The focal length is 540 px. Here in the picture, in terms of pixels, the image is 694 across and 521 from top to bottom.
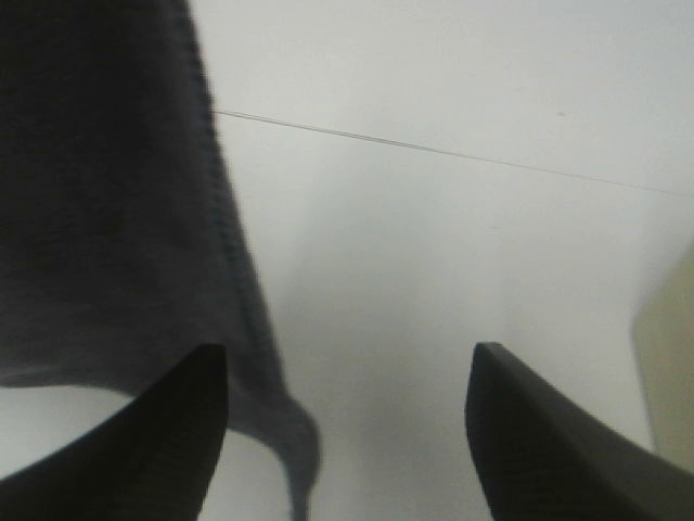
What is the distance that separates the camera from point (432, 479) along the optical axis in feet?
1.04

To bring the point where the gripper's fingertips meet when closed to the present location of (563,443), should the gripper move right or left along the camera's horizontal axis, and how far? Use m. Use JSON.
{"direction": "right", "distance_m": 0.030}

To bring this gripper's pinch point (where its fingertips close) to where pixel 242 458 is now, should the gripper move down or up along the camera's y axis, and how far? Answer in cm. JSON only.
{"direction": "down", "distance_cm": 9.1}

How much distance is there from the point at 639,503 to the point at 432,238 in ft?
1.20

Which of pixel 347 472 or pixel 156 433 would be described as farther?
pixel 347 472

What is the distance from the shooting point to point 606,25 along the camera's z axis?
638 mm

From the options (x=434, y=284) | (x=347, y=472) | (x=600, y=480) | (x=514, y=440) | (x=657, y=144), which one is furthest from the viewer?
(x=657, y=144)

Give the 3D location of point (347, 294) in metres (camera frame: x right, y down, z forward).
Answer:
(0.000, 0.037, 0.382)

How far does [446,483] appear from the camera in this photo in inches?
12.52

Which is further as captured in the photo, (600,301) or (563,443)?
(600,301)

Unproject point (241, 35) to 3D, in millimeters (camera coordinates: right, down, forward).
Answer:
(-103, -201, 531)

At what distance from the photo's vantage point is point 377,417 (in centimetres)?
33.5

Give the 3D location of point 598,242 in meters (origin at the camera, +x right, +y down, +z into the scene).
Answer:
(0.204, 0.001, 0.444)

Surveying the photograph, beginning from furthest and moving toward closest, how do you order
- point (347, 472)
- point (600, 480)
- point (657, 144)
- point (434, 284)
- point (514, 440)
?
point (657, 144) > point (434, 284) > point (347, 472) > point (514, 440) > point (600, 480)

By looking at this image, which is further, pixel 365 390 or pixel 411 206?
pixel 411 206

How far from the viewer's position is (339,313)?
37.2 centimetres

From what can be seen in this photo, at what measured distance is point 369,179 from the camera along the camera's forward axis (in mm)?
449

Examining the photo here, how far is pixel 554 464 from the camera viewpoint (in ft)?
0.26

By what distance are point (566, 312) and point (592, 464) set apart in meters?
0.35

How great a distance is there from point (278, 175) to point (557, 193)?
24.1 centimetres

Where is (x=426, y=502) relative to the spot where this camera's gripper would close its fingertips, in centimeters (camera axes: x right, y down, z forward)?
(4.5, 11.6, 19.0)

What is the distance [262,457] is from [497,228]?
0.825ft

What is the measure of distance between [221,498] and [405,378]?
0.13 meters

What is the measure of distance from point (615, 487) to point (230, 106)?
1.478 feet

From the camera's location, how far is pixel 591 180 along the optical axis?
485 mm

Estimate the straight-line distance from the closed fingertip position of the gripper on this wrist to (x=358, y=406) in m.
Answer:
0.23

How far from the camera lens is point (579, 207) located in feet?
1.52
